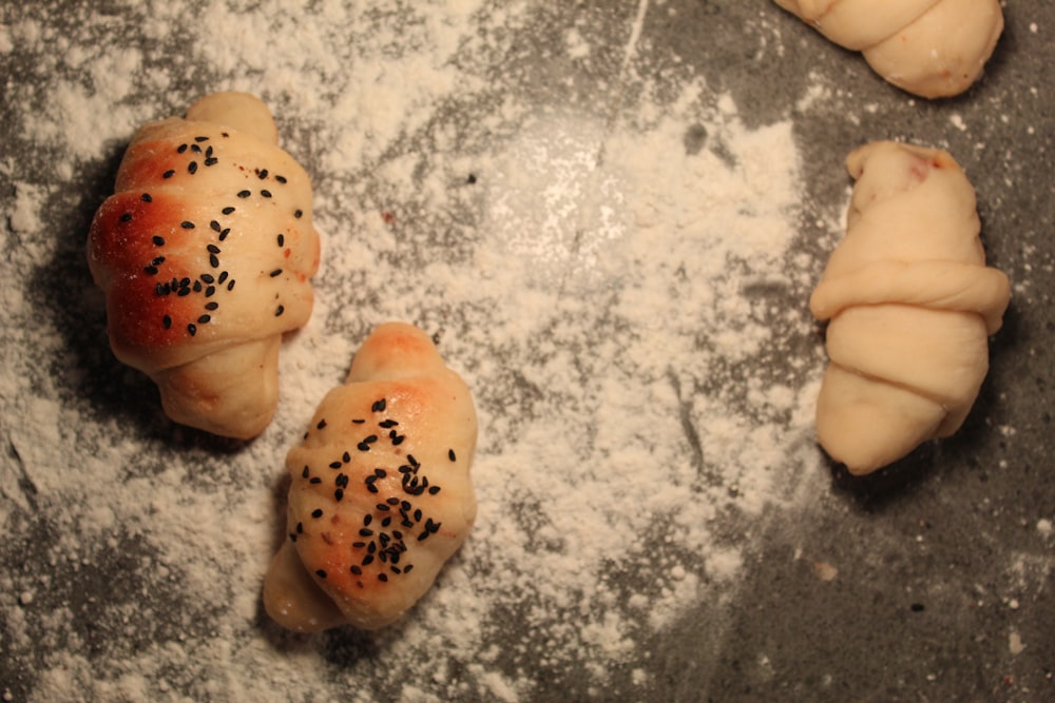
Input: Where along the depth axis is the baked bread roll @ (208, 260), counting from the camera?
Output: ~0.352 m
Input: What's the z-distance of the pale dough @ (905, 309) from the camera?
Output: ~0.367 m
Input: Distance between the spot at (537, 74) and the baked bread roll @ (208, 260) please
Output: ~0.100 m
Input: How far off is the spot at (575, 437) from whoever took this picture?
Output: ~0.382 m
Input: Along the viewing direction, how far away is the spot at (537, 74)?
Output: ~0.387 m
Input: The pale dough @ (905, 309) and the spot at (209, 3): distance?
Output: ~0.197 m
